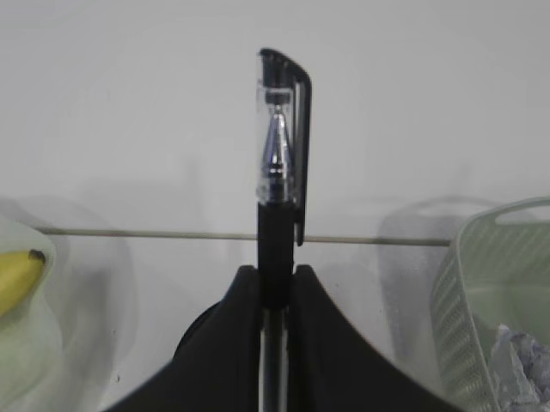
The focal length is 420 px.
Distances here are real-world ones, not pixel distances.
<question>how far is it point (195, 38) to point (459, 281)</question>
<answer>40.3cm</answer>
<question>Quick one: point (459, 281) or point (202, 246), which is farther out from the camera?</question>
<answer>point (202, 246)</answer>
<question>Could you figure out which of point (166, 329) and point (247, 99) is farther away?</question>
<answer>point (247, 99)</answer>
